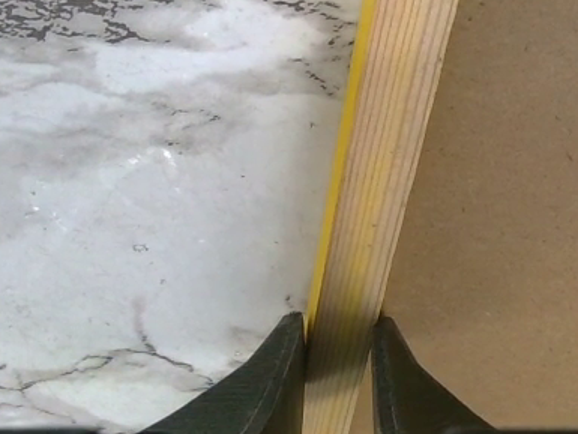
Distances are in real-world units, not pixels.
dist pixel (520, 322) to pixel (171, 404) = 10.3 centimetres
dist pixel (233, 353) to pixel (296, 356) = 5.4 centimetres
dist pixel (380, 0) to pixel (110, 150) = 7.0 centimetres
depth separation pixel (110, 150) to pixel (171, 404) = 3.7 centimetres
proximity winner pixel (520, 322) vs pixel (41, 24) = pixel (41, 24)
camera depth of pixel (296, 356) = 11.6 centimetres
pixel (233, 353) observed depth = 16.6 centimetres
